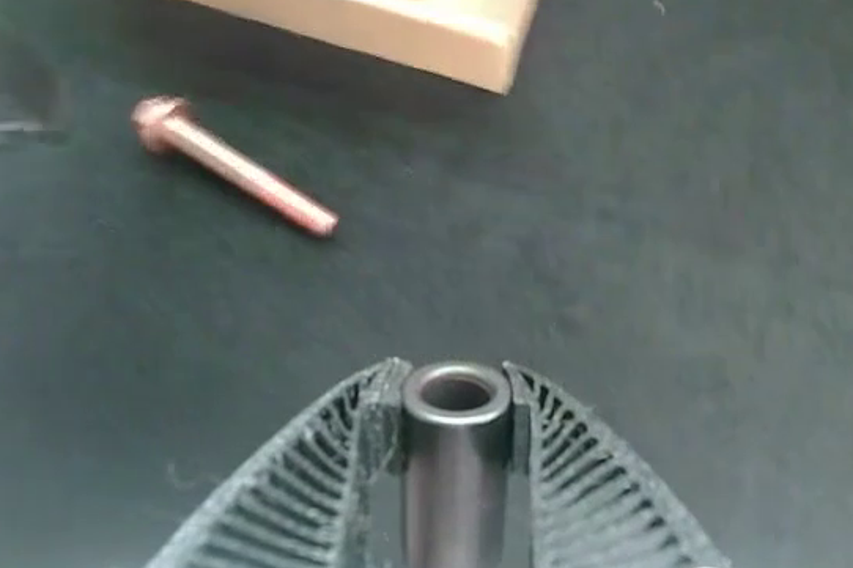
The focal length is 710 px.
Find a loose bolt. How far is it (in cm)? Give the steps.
Location: (233, 165)
Opposite edges: (136, 108), (331, 211)
Size in the image = sqrt((331 - 136)^2 + (211 - 108)^2) = 221 px
Physical size: about 7.5 cm
Distance from the camera = focal length * physical size / size in the image = 710 * 7.5 / 221 = 24.1 cm
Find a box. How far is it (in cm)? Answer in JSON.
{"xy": [447, 46], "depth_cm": 23.8}
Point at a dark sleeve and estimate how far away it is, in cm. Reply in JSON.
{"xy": [454, 488], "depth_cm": 12.2}
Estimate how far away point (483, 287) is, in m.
0.253
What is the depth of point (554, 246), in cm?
25.5
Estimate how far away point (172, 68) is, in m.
0.264
